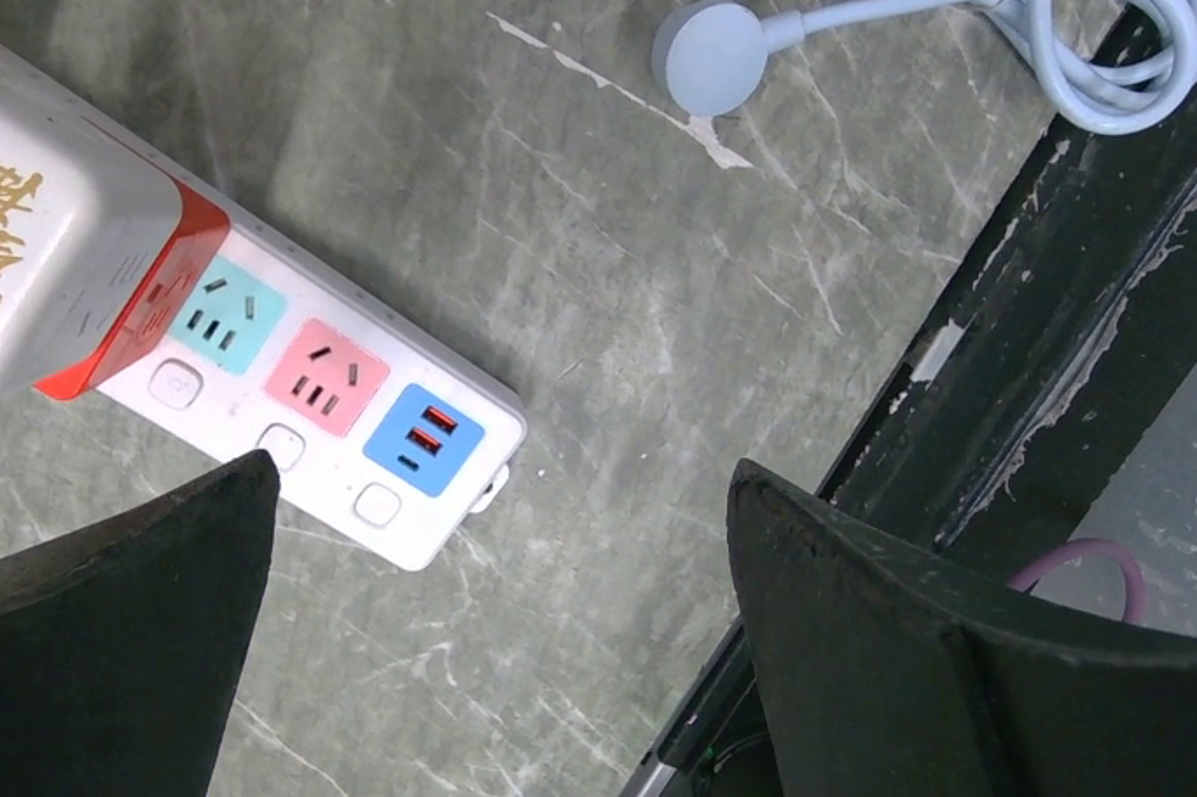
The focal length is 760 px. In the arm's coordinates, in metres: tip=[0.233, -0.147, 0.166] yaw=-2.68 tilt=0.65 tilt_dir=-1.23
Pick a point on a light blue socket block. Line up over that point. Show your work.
Light blue socket block: pixel (243, 306)
Spot straight below the gripper: (480, 329)
Offset right in the picture ≈ -0.082 m
Offset up in the picture ≈ 0.014 m
Picture right, in the arm's axes = (cos(yaw), sin(yaw)) = (cos(-2.68), sin(-2.68)) = (-0.895, -0.445)
Picture up, in the arm's axes = (-sin(yaw), cos(yaw)) = (0.445, -0.895)
Move = offset right × picture right + offset up × picture up = -0.082 × (-0.895, -0.445) + 0.014 × (0.445, -0.895) = (0.080, 0.024) m
Goal = tip + move = (0.233, -0.147) + (0.080, 0.024) = (0.313, -0.123) m
Length of the move = √(0.080² + 0.024²) = 0.084 m
Lined up before moving (within 0.02 m)? 0.084 ≥ 0.02, so no
